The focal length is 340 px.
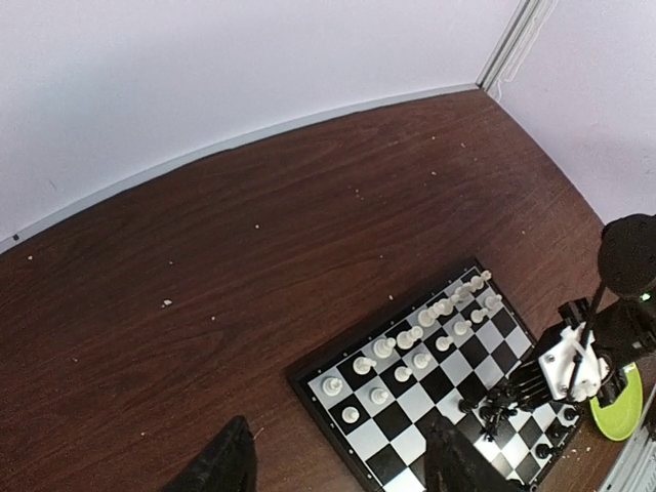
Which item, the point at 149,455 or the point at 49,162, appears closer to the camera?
the point at 149,455

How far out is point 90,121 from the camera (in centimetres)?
31.1

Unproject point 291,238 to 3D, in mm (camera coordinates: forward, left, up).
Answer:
(408, 55, 21)

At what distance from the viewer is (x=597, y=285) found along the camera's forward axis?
18.92 inches

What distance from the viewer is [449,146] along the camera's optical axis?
1.810 feet

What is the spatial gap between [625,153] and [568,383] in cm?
59.6

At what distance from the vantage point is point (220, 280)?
0.366m

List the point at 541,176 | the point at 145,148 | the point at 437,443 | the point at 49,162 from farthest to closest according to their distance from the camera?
the point at 541,176 > the point at 145,148 > the point at 49,162 > the point at 437,443

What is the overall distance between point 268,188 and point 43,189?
1.005 ft

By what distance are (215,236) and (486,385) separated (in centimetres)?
35.7

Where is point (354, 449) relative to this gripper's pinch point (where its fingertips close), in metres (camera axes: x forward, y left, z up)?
(0.202, -0.015, -0.132)

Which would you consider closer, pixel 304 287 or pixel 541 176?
pixel 304 287

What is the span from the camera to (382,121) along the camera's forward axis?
21.43 inches

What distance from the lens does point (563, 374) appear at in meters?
0.209

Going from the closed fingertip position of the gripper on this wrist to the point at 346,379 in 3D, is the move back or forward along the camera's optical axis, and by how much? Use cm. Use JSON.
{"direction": "forward", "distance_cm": 23.4}

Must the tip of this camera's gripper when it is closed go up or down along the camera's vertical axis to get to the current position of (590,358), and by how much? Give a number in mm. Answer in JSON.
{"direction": "down", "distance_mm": 28}

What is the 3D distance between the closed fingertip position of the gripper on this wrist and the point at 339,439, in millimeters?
238

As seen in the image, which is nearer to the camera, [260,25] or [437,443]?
[437,443]

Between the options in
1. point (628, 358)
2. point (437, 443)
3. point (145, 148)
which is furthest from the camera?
point (145, 148)

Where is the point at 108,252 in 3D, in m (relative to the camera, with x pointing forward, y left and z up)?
(0.351, 0.274, 0.004)

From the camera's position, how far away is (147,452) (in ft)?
0.870

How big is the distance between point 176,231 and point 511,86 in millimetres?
769

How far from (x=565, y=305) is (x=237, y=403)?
320mm

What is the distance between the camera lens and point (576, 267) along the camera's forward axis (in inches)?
19.21

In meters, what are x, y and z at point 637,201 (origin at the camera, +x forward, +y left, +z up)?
(0.522, -0.617, 0.113)

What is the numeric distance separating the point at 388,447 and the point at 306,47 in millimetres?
496

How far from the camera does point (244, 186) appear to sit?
431 mm
